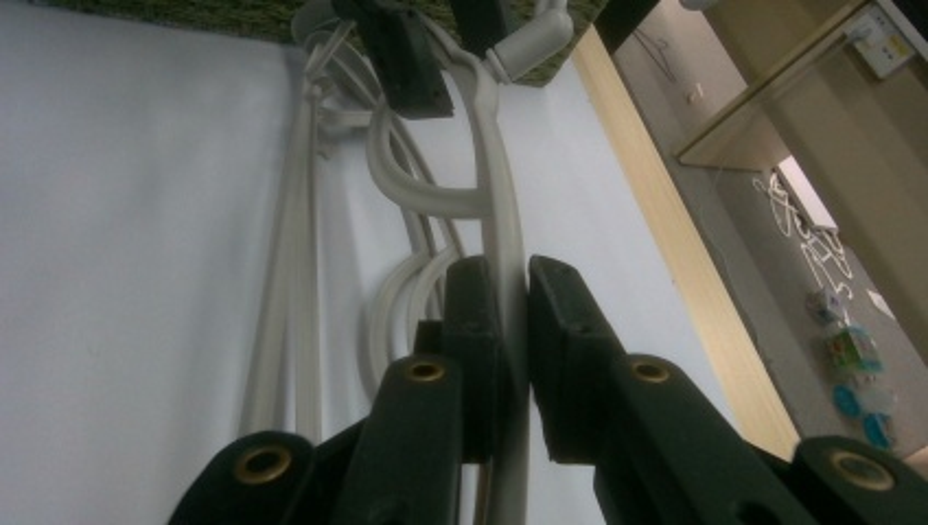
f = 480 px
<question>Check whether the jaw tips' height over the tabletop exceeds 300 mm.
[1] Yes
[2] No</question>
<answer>2</answer>
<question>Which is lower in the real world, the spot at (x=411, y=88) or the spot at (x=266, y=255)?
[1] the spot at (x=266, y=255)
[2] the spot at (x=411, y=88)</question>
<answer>1</answer>
